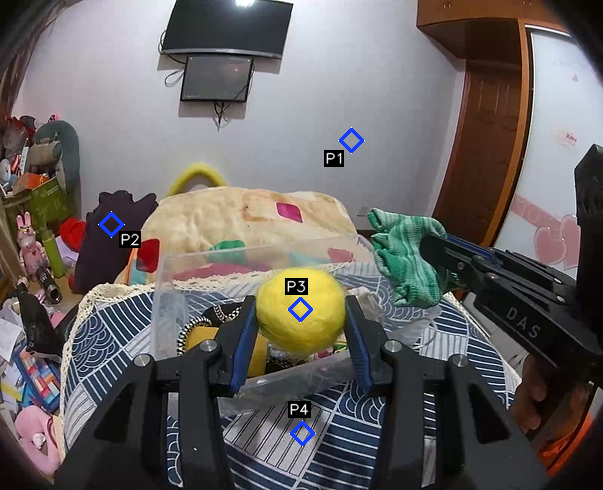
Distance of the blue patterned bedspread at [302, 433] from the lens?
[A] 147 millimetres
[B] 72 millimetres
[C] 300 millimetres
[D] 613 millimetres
A
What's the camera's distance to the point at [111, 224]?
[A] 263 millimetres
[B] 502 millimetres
B
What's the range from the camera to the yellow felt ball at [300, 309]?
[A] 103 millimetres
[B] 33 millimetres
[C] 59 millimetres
A
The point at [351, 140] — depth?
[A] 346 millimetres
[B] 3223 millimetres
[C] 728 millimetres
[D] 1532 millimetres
D
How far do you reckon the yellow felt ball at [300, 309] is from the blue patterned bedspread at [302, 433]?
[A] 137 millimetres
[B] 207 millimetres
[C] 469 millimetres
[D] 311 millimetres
A
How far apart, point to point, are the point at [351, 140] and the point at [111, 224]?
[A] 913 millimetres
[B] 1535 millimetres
B
